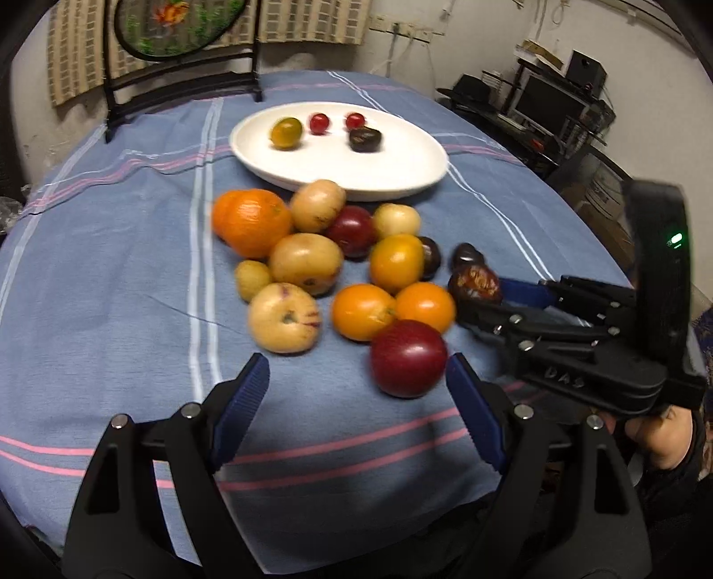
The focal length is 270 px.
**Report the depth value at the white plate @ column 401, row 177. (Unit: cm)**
29.1 centimetres.

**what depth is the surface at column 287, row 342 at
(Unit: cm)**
14.3 centimetres.

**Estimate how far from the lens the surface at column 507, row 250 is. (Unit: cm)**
25.0 centimetres.

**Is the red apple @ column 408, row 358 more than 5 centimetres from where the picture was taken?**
Yep.

